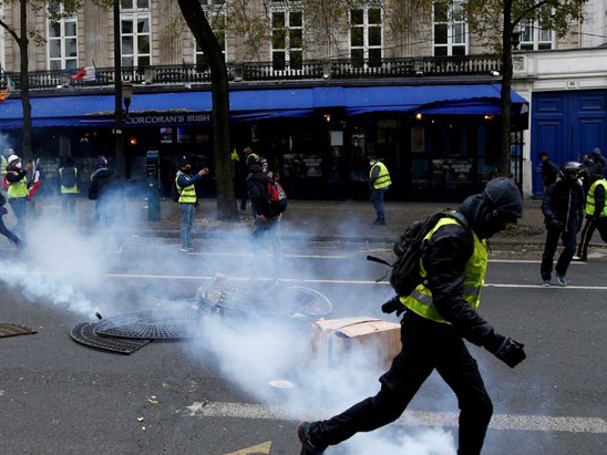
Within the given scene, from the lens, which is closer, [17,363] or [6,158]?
[17,363]

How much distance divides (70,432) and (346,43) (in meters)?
22.4

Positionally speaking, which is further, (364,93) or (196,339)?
(364,93)

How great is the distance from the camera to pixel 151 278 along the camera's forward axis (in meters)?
10.6

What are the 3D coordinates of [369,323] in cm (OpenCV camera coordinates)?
(51, 76, 645)

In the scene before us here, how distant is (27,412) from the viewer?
535cm

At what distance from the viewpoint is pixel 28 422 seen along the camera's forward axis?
16.9 feet

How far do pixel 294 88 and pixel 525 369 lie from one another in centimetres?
1900

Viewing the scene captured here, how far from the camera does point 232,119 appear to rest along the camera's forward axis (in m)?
23.1

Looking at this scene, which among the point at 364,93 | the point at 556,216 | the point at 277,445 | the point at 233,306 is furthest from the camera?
the point at 364,93

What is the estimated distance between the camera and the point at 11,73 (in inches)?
1025

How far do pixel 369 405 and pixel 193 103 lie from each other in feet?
68.2

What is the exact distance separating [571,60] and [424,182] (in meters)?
5.60

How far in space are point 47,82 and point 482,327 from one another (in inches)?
981

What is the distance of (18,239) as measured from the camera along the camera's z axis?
1274cm

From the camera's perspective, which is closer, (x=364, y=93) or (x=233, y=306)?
(x=233, y=306)

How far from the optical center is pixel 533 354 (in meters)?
7.25

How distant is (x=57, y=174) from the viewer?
25.3 metres

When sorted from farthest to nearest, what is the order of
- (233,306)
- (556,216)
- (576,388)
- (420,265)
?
(556,216) > (233,306) > (576,388) > (420,265)

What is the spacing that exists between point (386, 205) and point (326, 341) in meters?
17.0

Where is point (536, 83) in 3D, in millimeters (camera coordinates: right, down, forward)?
(6972, -4338, 25309)

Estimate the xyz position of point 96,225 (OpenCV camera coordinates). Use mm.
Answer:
(-4340, -48, 16598)

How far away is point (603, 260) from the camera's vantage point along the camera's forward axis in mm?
13481
